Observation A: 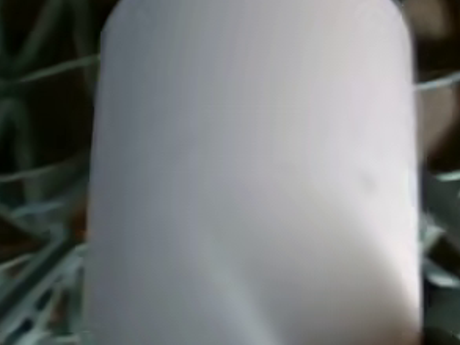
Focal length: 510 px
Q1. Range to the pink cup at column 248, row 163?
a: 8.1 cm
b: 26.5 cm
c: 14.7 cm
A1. a

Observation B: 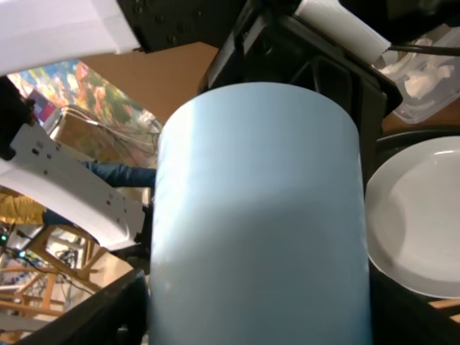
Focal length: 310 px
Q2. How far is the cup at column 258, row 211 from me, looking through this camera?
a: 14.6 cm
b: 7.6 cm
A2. b

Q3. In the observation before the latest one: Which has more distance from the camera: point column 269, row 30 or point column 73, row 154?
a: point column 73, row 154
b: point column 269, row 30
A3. a

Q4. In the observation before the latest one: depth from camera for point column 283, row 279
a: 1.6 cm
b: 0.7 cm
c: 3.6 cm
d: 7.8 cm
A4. d

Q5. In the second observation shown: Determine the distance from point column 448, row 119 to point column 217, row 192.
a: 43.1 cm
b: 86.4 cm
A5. a

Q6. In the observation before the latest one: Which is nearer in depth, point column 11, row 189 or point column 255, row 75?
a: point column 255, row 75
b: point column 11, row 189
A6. a

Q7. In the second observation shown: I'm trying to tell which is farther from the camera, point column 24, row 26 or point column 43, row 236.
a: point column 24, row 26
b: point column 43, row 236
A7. b

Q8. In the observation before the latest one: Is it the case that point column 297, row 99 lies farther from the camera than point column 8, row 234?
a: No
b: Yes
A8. a

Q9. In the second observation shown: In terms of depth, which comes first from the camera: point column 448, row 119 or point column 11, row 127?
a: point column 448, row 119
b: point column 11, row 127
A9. b

